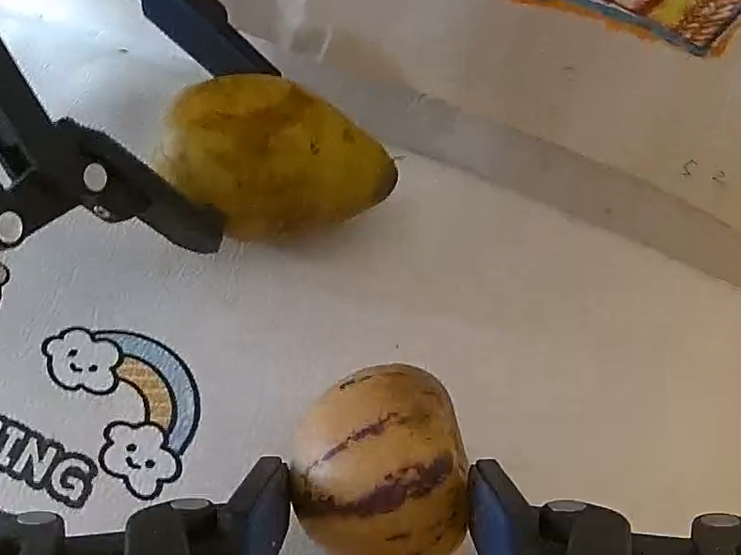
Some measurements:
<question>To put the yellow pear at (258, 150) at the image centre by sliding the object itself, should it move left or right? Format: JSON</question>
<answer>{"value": "right"}</answer>
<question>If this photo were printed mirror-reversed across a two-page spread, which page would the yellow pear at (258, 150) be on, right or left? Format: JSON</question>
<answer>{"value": "right"}</answer>
